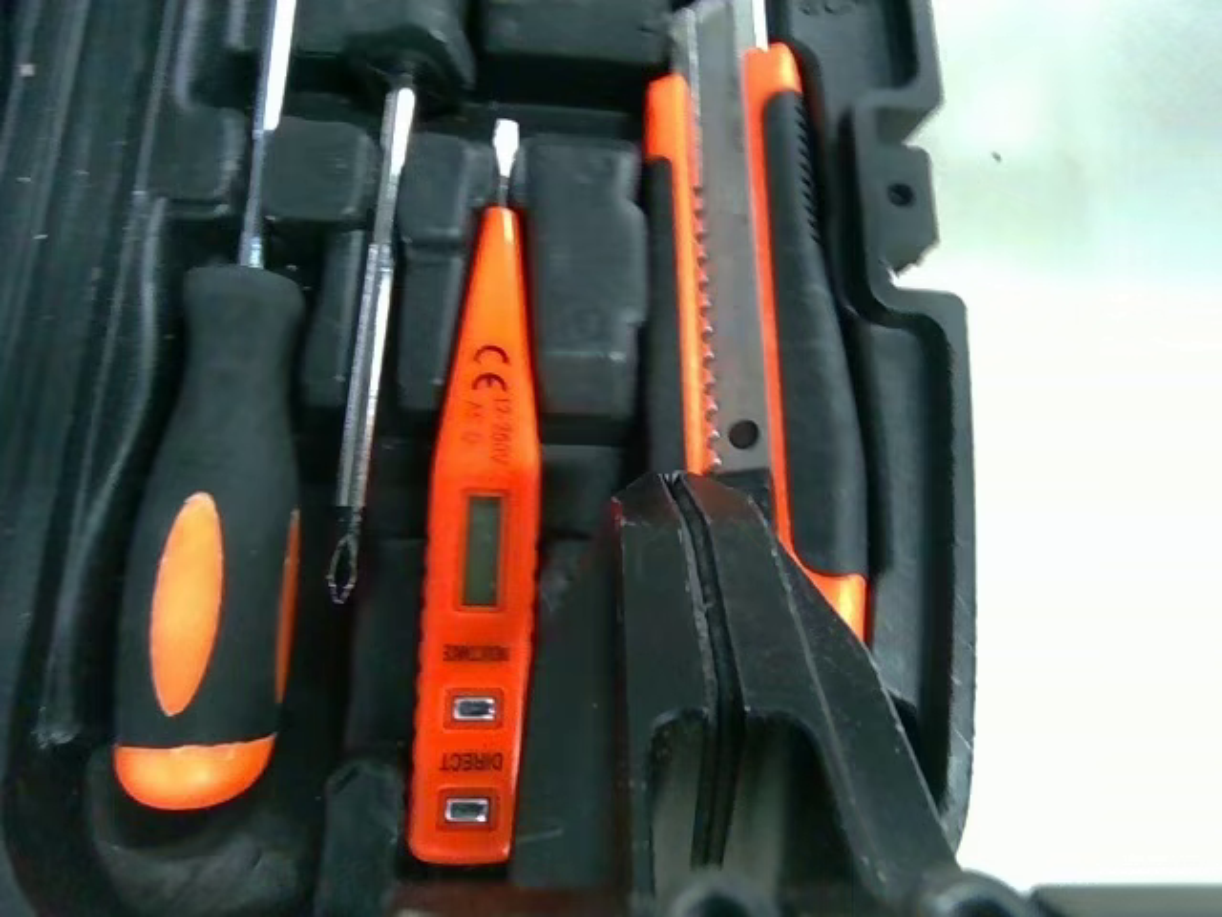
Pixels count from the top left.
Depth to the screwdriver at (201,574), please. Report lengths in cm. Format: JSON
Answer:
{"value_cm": 10.7}
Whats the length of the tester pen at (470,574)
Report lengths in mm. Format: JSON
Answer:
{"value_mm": 127}
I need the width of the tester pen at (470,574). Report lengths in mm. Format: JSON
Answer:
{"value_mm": 17}
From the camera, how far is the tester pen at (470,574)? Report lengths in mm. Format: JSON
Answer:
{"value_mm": 115}
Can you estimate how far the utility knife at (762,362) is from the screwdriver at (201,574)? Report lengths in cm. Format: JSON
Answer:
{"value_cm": 9.3}
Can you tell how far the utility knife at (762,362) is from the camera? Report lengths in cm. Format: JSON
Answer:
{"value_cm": 12.9}
